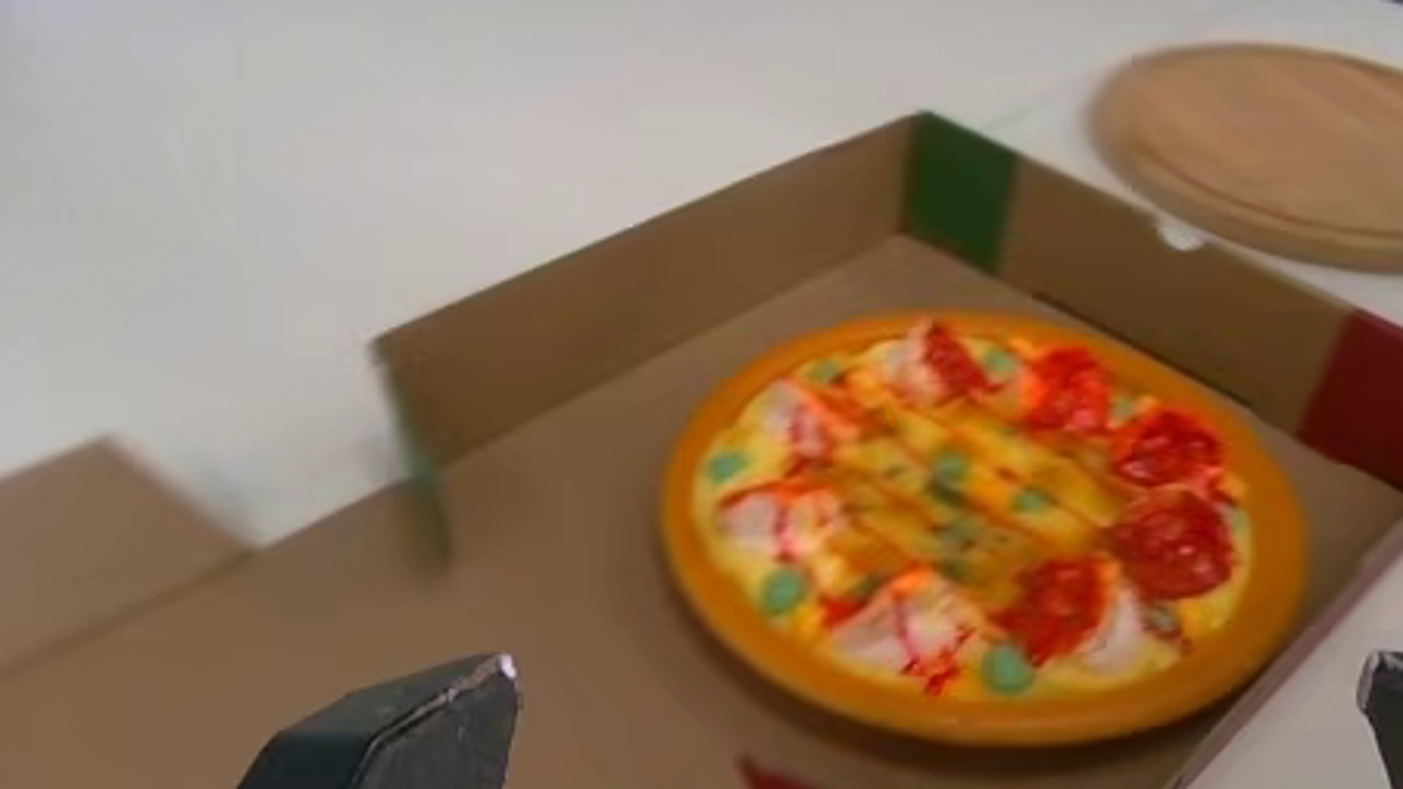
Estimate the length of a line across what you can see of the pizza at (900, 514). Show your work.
True size ≈ 15.0 cm
Opposite edges: (682, 523), (1252, 501)
Size in the image = sqrt((1252 - 682)^2 + (523 - 501)^2) = 570 px
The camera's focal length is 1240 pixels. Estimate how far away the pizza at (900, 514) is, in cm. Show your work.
Depth = focal length * true size / size in the image = 1240 * 15.0 / 570 = 32.6 cm
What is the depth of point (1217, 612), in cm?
29.9
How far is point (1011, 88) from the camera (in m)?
0.553
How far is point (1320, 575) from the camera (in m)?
0.335
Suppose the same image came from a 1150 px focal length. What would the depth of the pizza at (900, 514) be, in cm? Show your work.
Depth = focal length * true size / size in the image = 1150 * 15.0 / 570 = 30.3 cm
